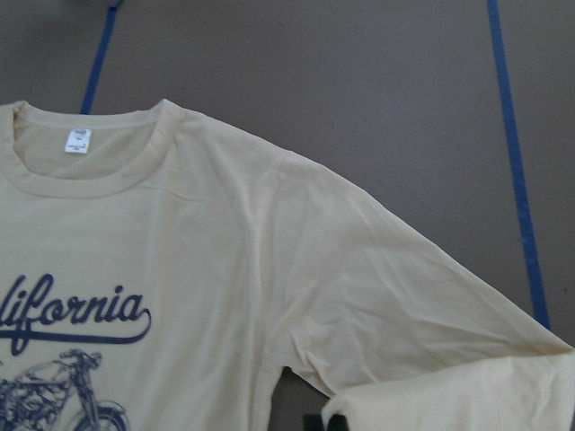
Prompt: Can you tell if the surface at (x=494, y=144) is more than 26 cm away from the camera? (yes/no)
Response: yes

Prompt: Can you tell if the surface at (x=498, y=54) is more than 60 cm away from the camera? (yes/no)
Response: no

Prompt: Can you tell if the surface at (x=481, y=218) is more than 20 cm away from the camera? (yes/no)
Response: yes

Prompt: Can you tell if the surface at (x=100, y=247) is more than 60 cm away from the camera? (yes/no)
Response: no

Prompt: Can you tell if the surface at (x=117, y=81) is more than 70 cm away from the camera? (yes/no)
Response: no

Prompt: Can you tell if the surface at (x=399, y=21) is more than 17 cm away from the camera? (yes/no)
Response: yes

